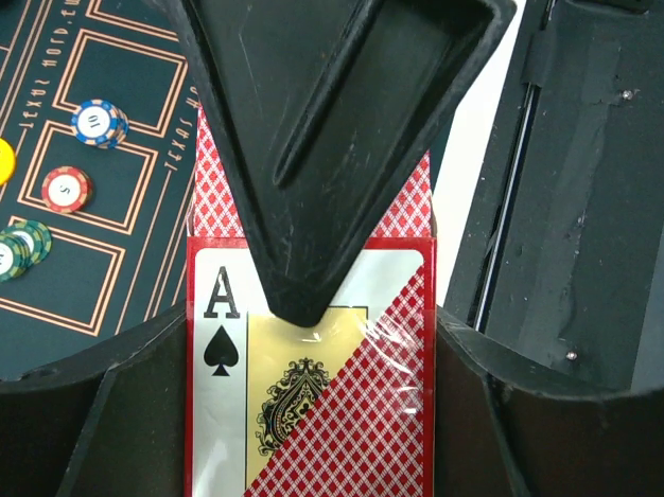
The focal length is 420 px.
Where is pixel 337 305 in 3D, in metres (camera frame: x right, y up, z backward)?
(0.001, -0.014, -0.106)

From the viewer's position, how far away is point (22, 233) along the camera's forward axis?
14.03 inches

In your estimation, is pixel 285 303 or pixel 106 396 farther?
pixel 285 303

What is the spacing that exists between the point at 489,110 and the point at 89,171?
14.35 inches

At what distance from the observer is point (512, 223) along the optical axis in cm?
37.2

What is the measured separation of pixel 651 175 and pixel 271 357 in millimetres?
415

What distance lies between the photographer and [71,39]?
14.98 inches

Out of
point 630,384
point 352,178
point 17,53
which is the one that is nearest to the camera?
point 352,178

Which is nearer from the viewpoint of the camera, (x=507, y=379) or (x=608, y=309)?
(x=507, y=379)

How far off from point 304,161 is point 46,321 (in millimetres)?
368

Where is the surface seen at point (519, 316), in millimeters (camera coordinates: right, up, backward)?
(163, -59, -362)

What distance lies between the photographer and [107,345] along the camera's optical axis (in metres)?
0.091

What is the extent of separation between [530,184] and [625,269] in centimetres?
11.0

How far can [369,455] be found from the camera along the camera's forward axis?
0.104m

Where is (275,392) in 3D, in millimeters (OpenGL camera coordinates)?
(-14, -36, -105)

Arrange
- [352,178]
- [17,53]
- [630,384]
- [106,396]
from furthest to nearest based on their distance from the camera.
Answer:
1. [17,53]
2. [630,384]
3. [352,178]
4. [106,396]

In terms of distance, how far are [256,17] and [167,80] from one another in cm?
34.1

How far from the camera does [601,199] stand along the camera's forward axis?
371mm

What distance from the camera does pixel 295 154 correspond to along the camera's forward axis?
0.089 metres

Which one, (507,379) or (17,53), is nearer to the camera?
(507,379)

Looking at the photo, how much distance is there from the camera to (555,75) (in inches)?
15.15

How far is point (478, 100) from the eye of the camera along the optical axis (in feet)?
1.246
